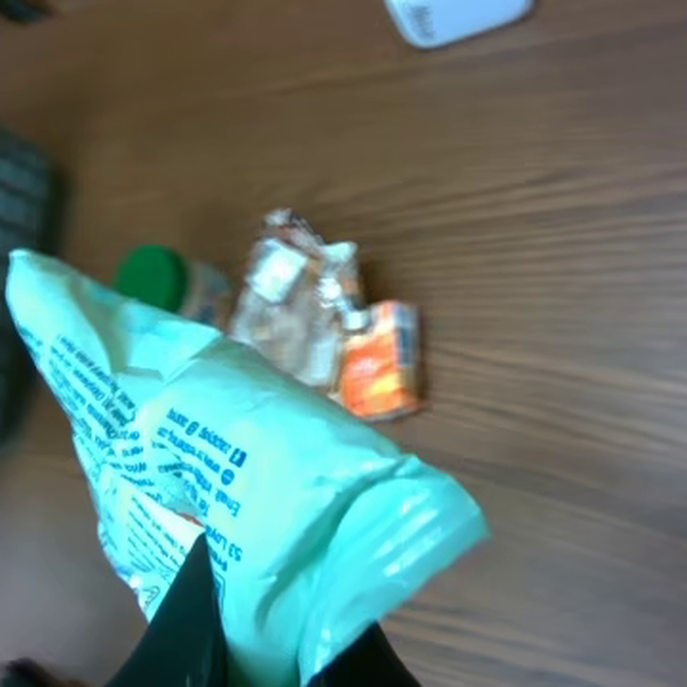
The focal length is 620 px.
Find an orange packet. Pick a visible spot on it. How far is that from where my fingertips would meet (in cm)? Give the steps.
Where the fingertips would meet: at (273, 568), depth ≈ 9.5 cm
Orange packet: at (380, 392), depth ≈ 40.2 cm
Ahead = object depth − fingertip depth = 40.2 − 9.5 = 30.7 cm
Right of the fingertips ≈ 6.8 cm
Down from the fingertips ≈ -0.2 cm
Distance = √(ahead² + right² + down²) = √(30.7² + 6.8² + (-0.2)²) = 31.4 cm
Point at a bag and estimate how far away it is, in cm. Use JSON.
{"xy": [224, 457], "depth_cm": 8.0}
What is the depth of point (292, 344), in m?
0.460
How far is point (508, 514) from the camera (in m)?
0.378
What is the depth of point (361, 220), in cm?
47.8
